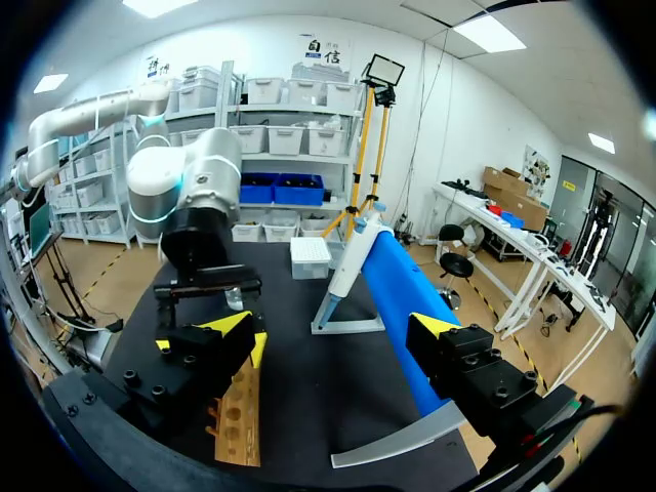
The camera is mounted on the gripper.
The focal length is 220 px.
Question: Could you estimate how far the white tip box seen at (x=310, y=256) is from the camera, in feet?
Answer: Close to 1.9 ft.

Question: What's the depth of the white pipette seen at (x=352, y=258) in this frame, in feet?
Answer: Somewhere near 0.9 ft.

Question: What is the depth value of point (x=413, y=166), in feet?
Answer: Around 7.9 ft.

Question: How far into the scene is point (x=511, y=164), counting from the camera, in feet?
Answer: The camera is 8.3 ft from point (x=511, y=164).

Question: If you measured straight from point (x=514, y=291) to point (x=478, y=273) with a ruler, what would you get, in feet?
Answer: They're about 1.8 ft apart.

Question: distance the white tip box seen at (x=310, y=256) and the white pipette seen at (x=352, y=258)
Measure in feet.
Answer: About 1.0 ft.

Question: Which is nearest the camera out of point (x=319, y=180) and point (x=365, y=365)?
Answer: That would be point (x=365, y=365).

